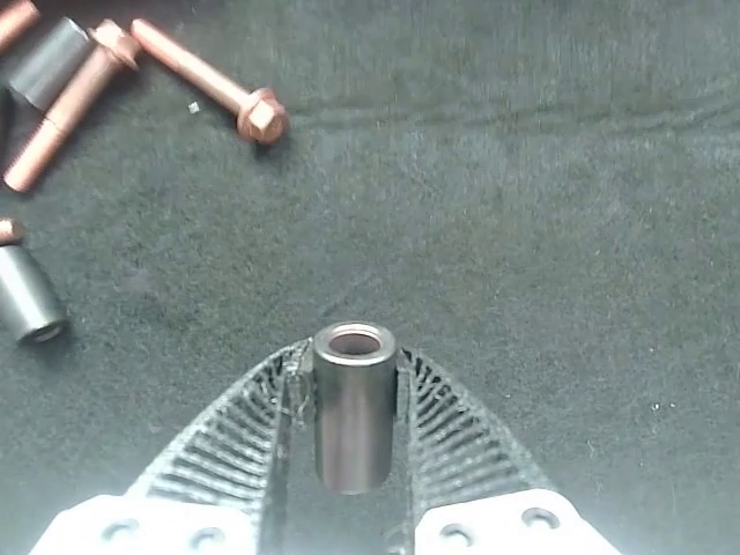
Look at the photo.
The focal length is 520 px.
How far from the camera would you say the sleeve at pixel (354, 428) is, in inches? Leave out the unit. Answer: 4.7
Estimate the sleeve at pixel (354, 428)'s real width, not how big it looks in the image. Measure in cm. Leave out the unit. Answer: 1.9
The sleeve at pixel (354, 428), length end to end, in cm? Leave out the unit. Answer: 4.1
